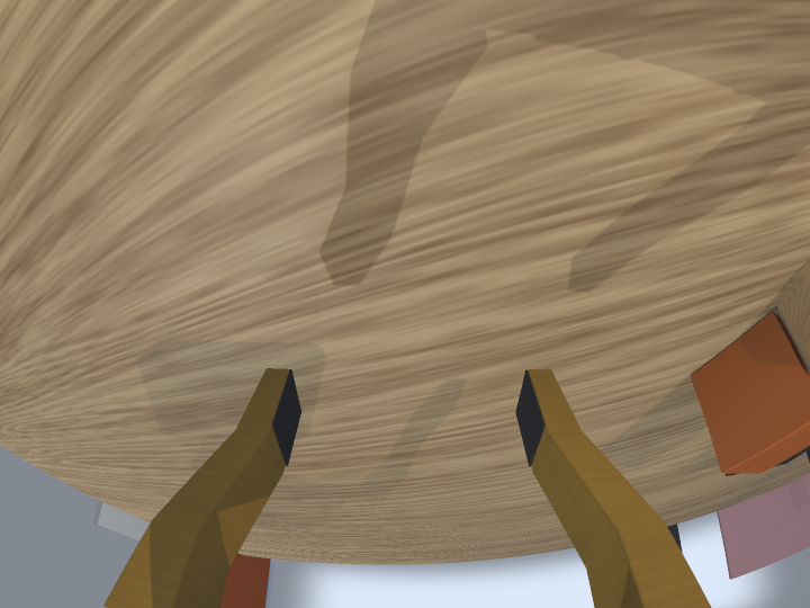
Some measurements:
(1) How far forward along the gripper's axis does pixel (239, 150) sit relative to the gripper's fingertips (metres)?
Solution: 0.014m
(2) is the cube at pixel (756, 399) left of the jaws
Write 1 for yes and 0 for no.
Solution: 0
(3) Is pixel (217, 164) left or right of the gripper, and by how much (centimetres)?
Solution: Left by 5.3cm
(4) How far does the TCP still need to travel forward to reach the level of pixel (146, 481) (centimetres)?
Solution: 12.3cm
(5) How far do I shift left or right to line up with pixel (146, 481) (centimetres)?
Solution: Left by 29.9cm
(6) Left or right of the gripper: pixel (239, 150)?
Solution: Left
